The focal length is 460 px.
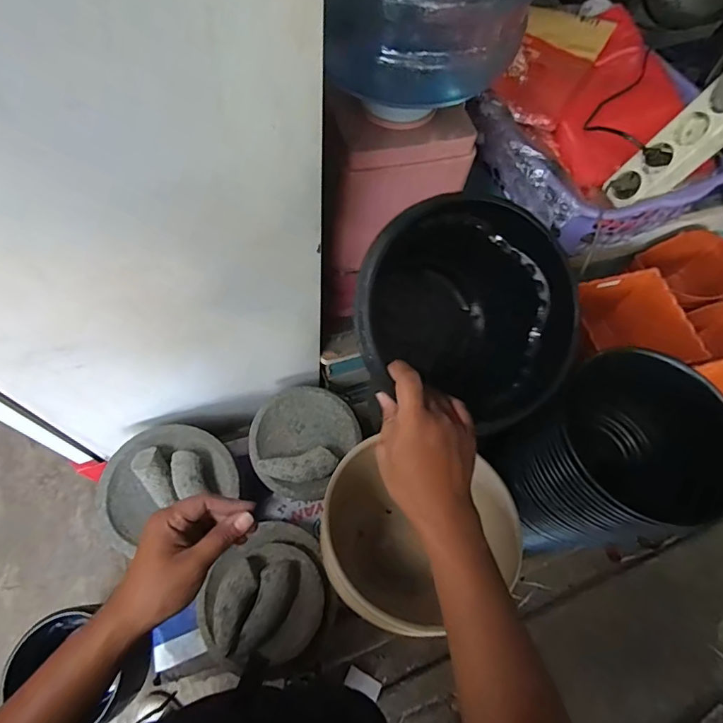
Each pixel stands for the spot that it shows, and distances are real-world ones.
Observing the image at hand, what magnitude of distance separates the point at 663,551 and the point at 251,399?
1.27 metres

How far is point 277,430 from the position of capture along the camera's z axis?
0.87m

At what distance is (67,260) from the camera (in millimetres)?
481

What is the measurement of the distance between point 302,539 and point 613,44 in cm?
98.3

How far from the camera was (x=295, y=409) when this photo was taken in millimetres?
884

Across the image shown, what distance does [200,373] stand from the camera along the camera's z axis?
0.81 m

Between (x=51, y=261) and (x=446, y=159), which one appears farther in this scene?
(x=446, y=159)

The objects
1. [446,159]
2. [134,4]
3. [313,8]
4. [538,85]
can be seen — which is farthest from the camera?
[538,85]

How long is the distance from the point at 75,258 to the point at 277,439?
0.49m

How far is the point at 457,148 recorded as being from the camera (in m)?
0.64

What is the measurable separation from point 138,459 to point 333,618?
17.27 inches

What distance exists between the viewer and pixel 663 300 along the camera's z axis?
2.714 ft

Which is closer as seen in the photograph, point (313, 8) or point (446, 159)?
point (313, 8)

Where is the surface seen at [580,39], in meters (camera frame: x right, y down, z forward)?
(0.348, -0.518, 0.758)

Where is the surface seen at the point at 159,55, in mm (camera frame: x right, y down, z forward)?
(-156, -235, 341)

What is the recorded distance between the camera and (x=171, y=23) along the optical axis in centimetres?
32.9

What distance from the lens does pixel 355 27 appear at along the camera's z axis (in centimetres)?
57.0

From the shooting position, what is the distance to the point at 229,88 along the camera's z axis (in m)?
0.38

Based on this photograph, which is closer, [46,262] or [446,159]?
[46,262]

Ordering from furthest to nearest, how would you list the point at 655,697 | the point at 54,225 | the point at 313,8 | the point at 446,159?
the point at 655,697, the point at 446,159, the point at 54,225, the point at 313,8

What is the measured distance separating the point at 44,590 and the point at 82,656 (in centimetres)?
111.4

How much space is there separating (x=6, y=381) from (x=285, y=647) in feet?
1.93

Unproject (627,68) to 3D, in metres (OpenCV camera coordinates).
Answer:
(0.403, -0.449, 0.728)
